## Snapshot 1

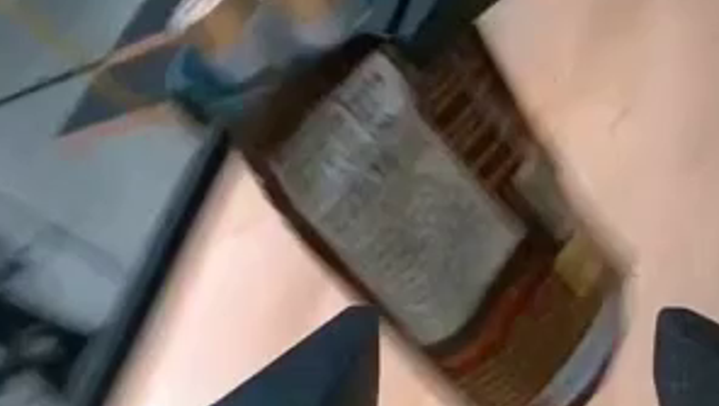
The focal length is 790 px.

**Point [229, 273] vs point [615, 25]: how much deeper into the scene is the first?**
roughly 3.1 in

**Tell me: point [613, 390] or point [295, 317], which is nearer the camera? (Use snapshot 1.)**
point [613, 390]

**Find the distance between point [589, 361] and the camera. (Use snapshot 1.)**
roughly 8.3 in

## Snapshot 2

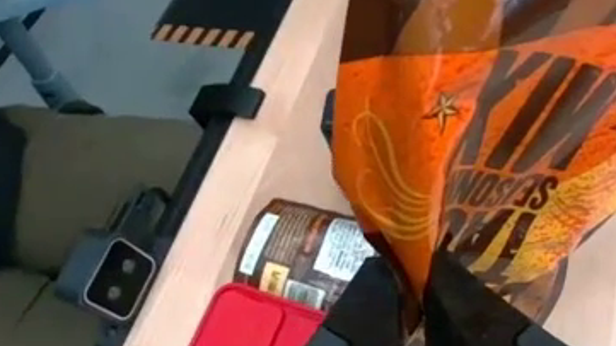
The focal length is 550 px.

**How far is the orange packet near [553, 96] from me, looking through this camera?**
roughly 3.6 in

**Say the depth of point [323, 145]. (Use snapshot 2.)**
roughly 15.4 in

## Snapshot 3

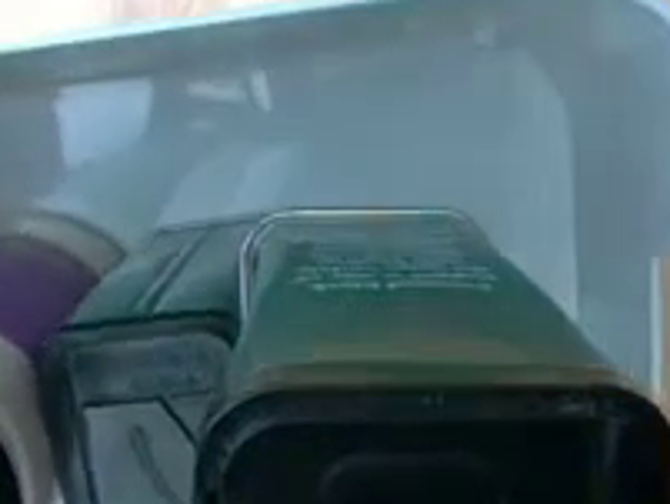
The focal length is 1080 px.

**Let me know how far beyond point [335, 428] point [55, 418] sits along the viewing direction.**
roughly 3.1 in

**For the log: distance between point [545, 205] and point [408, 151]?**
roughly 1.2 in

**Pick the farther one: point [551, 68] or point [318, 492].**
point [551, 68]

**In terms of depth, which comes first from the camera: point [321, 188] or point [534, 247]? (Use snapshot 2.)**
point [534, 247]

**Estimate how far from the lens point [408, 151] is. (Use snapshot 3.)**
roughly 8.7 in

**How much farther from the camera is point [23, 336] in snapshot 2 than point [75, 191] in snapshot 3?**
14.1 in

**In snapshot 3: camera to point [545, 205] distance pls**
roughly 8.8 in

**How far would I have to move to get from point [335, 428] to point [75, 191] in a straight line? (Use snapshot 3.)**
roughly 6.5 in

